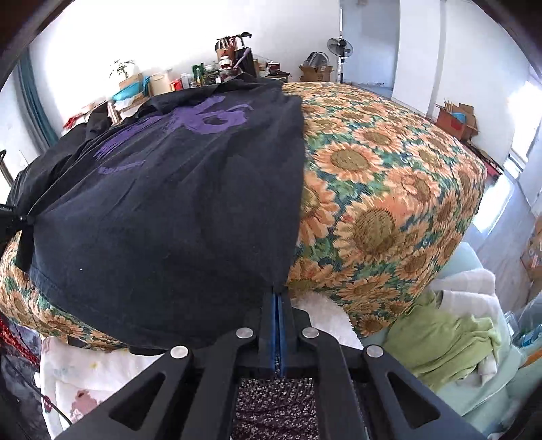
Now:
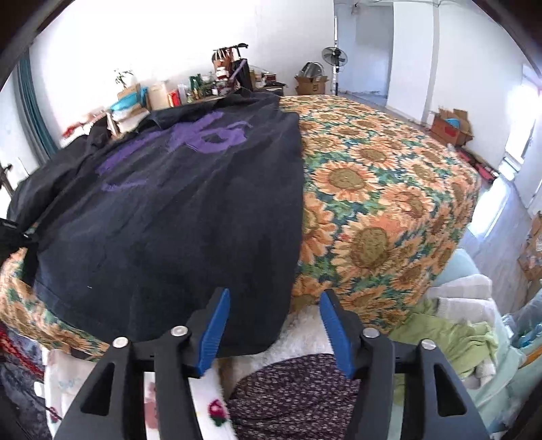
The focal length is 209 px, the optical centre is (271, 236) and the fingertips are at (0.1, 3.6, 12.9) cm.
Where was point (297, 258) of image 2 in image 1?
[297, 239]
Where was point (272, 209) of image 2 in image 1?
[271, 188]
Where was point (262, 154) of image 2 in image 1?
[263, 135]
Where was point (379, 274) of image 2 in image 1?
[384, 261]
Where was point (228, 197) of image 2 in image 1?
[225, 175]
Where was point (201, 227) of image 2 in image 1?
[195, 205]
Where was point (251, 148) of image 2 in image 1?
[251, 128]
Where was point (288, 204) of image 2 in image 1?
[287, 183]
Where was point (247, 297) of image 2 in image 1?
[240, 280]
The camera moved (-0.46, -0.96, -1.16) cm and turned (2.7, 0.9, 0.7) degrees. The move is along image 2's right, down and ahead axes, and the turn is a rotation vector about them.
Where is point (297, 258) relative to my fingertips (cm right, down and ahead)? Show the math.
Same point in image 1: (297, 239)
Lens distortion: small
Without the rotation = (297, 239) rotated by (-2.7, -0.9, -0.7) degrees = (294, 249)
Shift in y = 249 − 258 = -9 px, too small to triangulate
Depth ≈ 18.0 cm
Right of the camera = (x − centre x) × depth ÷ focal length = (297 − 271) × 18.0 ÷ 209 = 2.2 cm
Down from the camera = (y − centre y) × depth ÷ focal length = (258 − 236) × 18.0 ÷ 209 = 1.9 cm
From the fingertips = (right, down, depth) − fingertips = (2.2, 1.9, 18.0) − (0.1, 3.6, 12.9) = (2.1, -1.7, 5.1) cm
Between the fingers? no
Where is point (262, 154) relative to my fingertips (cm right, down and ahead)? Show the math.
Same point in image 1: (263, 135)
Lens distortion: small
Without the rotation = (263, 135) rotated by (-2.7, -0.9, -0.7) degrees = (259, 147)
Shift in y = 147 − 154 = -7 px, too small to triangulate
Depth ≈ 25.5 cm
Right of the camera ≈ -1.1 cm
Down from the camera ≈ -10.5 cm
From the fingertips = (right, down, depth) − fingertips = (-1.1, -10.5, 25.5) − (0.1, 3.6, 12.9) = (-1.2, -14.1, 12.6) cm
Between the fingers? no
